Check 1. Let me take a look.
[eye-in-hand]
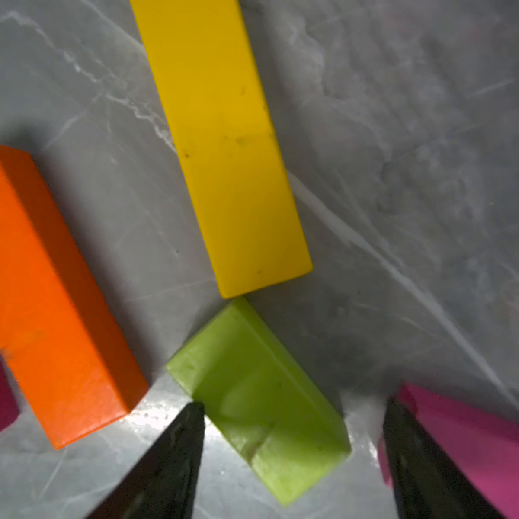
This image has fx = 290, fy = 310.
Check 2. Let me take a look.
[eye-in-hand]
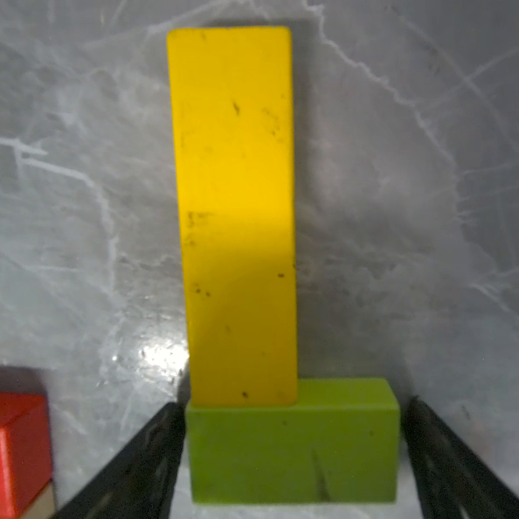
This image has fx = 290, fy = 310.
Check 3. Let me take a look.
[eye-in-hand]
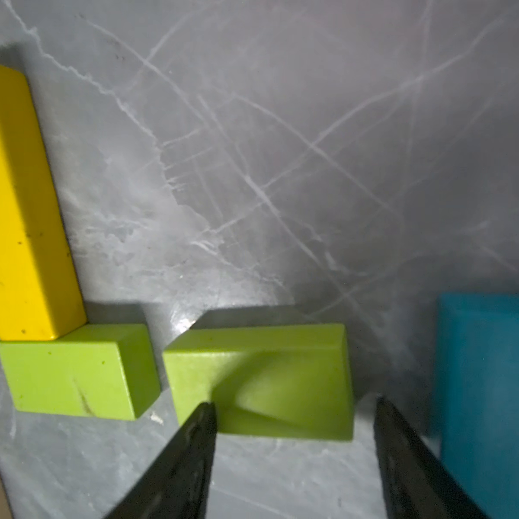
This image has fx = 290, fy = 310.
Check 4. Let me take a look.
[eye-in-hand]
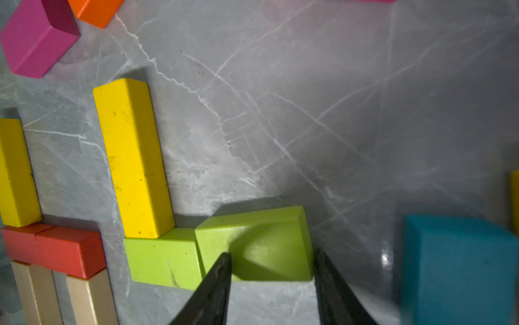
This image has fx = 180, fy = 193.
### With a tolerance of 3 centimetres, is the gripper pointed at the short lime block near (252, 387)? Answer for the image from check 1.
Yep

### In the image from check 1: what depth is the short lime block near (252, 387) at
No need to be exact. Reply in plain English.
9 centimetres or so.

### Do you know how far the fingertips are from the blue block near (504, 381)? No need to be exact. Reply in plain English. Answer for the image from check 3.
6 centimetres away.

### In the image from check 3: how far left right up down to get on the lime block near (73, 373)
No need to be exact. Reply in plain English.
That's 8 centimetres to the left and 0 centimetres up.

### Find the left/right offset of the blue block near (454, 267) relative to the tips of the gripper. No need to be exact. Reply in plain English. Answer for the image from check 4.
For the blue block near (454, 267): 7 centimetres to the right.

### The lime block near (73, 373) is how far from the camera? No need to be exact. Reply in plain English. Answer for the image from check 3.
About 11 centimetres.

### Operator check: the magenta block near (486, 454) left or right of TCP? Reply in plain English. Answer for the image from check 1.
For the magenta block near (486, 454), it's right.

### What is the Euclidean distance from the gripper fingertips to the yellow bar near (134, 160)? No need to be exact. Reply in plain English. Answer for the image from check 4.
The yellow bar near (134, 160) is 9 centimetres away.

